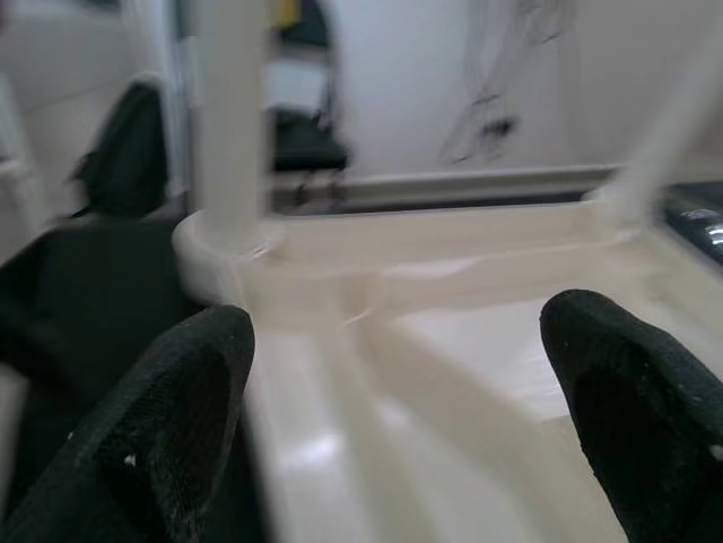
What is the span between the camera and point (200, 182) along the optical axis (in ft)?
0.92

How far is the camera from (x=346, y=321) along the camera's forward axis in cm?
28.2

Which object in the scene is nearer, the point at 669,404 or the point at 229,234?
the point at 669,404

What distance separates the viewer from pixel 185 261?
29.9cm

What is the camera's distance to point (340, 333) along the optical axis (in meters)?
0.28

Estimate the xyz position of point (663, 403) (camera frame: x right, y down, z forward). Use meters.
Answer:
(0.042, 0.019, 0.064)

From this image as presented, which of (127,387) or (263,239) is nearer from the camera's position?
(127,387)

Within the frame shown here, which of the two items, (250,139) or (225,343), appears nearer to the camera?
(225,343)

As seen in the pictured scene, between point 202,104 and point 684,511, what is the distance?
0.841 ft

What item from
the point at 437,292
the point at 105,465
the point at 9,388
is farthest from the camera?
the point at 437,292

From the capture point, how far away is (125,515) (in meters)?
0.06

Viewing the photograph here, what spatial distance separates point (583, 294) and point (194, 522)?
0.09m

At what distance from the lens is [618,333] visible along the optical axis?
76mm

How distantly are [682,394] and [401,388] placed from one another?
19.8 cm

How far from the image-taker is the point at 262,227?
300 millimetres

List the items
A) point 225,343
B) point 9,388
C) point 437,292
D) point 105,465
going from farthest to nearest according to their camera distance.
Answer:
point 437,292 > point 9,388 > point 225,343 > point 105,465

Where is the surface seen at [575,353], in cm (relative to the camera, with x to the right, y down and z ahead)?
(4.1, 1.7, 8.7)

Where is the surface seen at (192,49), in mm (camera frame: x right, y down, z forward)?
(-87, -111, 234)

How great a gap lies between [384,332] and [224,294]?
0.10 metres

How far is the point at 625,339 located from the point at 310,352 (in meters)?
0.20

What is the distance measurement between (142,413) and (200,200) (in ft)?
0.80

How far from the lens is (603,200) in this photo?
410 millimetres

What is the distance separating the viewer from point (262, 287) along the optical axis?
0.28 meters
